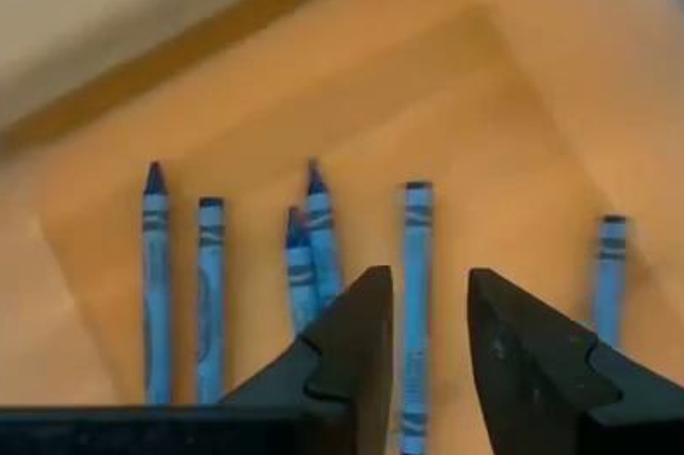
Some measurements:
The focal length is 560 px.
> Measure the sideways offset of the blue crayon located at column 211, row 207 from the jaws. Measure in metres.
0.064 to the left
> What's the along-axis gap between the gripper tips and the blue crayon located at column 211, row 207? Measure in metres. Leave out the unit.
0.067
